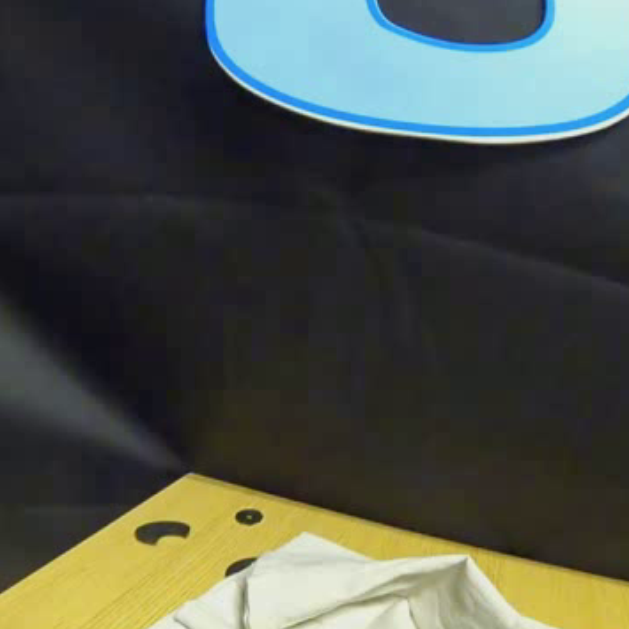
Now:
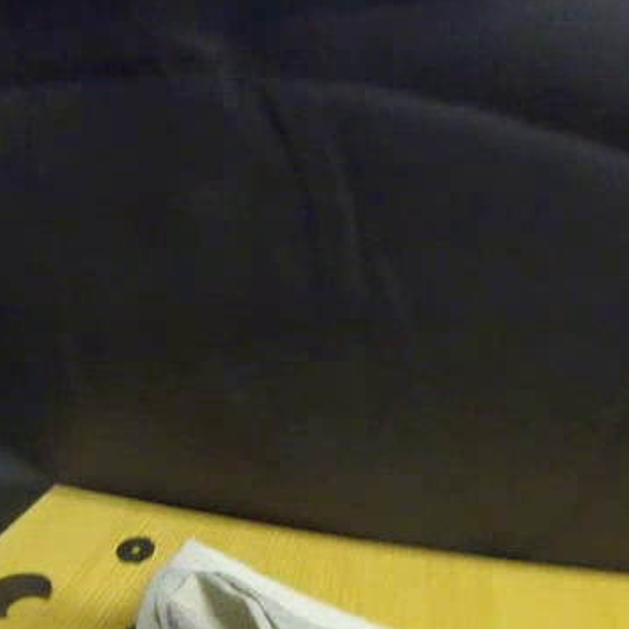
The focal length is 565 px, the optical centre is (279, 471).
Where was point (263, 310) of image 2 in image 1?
[353, 359]
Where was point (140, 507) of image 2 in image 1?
[252, 493]
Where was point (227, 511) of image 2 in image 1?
[314, 501]
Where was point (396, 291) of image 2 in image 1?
[432, 352]
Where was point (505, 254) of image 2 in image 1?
[497, 331]
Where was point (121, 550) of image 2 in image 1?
[238, 516]
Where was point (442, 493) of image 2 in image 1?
[463, 492]
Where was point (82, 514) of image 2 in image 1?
[209, 493]
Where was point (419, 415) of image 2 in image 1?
[446, 433]
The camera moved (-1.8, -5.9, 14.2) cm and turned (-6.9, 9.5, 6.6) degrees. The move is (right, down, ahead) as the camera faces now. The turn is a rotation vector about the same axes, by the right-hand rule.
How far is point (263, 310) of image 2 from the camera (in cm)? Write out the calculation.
In image 1: (353, 359)
Lens distortion: too large to triangulate
Depth by eye ~ 22.8 cm
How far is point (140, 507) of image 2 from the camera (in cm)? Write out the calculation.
In image 1: (252, 493)
Lens distortion: small
Without the rotation = (252, 493) rotated by (6.9, -9.5, -6.6) degrees = (155, 433)
Disparity in y = 433 - 507 = -74 px
Pixels from centre = 433 - 471 = -38 px
Depth = (focal length * move down - pixels from centre * move ahead) / disparity = (565 * (-5.9) - (-38) * 14.2) / (-74) = (-3333.5 - (-539.6)) / (-74) = -2793.9 / (-74) = 37.8 cm
